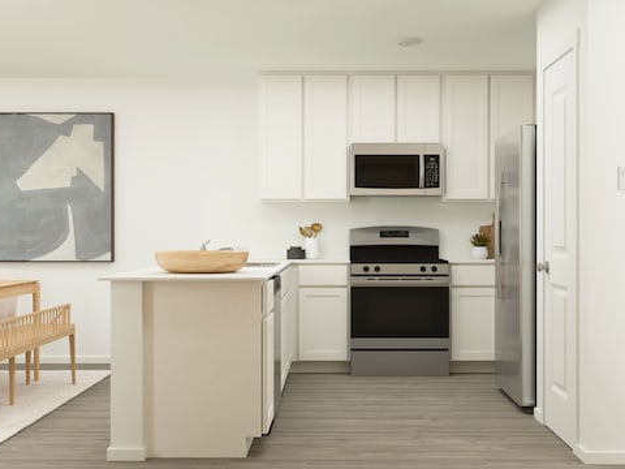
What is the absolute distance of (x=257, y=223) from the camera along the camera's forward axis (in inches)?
223

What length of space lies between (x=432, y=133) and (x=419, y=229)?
825 millimetres

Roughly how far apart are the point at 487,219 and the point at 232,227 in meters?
2.19

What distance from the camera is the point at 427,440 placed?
334 centimetres

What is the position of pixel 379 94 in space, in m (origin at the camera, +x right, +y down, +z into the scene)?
(0.54, -1.14, 5.29)

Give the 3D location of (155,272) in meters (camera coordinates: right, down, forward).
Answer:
(-0.79, 0.19, 3.34)

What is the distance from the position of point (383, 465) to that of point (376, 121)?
120 inches

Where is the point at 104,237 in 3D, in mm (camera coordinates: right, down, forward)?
(-1764, 28, 5630)

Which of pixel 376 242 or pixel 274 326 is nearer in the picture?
pixel 274 326

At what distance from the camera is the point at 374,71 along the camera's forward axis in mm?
5279

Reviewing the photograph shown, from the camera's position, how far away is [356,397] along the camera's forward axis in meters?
4.30

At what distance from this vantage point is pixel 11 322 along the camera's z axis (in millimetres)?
3942

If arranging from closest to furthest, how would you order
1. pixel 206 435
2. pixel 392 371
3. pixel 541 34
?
pixel 206 435
pixel 541 34
pixel 392 371

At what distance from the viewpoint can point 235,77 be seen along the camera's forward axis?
5.61 metres

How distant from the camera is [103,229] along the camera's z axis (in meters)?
5.63

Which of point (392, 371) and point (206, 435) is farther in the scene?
point (392, 371)

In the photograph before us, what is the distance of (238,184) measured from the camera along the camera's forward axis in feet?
18.6

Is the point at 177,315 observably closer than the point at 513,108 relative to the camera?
Yes

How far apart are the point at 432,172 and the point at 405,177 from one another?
220 millimetres

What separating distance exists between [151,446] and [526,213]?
2.38m

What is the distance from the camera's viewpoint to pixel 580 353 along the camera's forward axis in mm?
3045

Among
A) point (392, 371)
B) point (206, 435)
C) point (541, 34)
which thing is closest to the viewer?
point (206, 435)

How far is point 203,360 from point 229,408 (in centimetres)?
26
